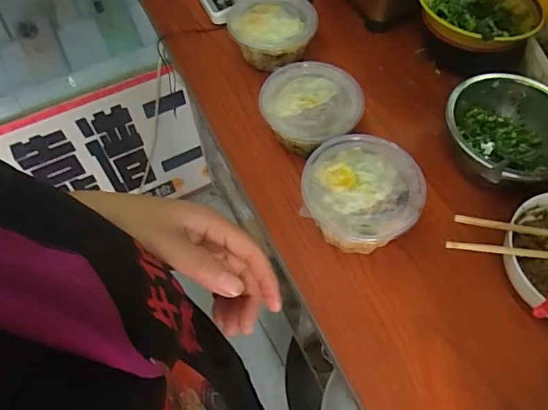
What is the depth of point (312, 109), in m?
0.640
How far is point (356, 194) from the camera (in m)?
0.537
